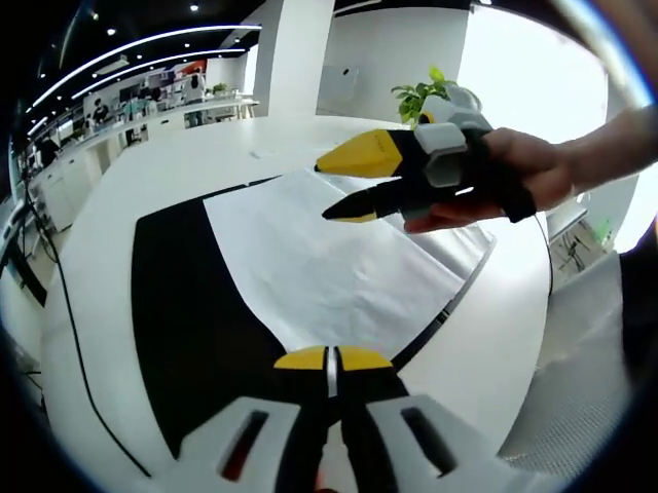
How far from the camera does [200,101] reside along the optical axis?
289.9 cm

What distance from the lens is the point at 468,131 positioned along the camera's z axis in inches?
5.10

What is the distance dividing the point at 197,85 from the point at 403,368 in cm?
477.9

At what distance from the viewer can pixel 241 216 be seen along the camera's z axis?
246mm

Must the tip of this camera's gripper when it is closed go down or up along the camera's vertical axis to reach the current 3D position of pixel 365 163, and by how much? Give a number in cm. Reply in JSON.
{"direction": "up", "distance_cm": 10.5}

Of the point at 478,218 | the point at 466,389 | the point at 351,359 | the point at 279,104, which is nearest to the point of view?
the point at 351,359

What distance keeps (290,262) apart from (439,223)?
0.461 feet

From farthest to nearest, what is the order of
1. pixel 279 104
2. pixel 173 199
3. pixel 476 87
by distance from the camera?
pixel 279 104
pixel 476 87
pixel 173 199

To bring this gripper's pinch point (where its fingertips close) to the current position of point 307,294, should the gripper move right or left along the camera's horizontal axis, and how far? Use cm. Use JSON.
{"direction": "left", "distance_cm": 2.3}

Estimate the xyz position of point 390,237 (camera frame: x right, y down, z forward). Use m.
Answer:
(0.067, -0.010, 0.241)

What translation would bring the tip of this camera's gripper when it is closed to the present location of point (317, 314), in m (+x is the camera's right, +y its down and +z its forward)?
(-0.015, -0.005, 0.047)

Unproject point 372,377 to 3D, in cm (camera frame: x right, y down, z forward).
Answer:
(1.7, 5.3, 7.5)

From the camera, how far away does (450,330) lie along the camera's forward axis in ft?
0.538

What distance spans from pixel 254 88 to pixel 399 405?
3.330 meters

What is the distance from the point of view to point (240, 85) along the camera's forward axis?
15.370 feet

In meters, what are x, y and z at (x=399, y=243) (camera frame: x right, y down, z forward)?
(0.076, -0.003, 0.235)

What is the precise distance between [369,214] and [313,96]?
10.193 ft

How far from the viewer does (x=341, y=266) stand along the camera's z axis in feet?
0.667

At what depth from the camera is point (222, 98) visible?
307.3 cm

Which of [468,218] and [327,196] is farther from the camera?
[327,196]

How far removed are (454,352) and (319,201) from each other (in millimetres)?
237

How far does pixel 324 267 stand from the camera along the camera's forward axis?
0.657 feet

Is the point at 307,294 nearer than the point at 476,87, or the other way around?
the point at 307,294

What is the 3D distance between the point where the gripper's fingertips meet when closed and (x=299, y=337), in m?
0.041

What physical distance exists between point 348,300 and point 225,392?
0.120 meters

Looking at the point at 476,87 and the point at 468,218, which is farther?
the point at 476,87

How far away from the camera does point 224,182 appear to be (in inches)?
12.28
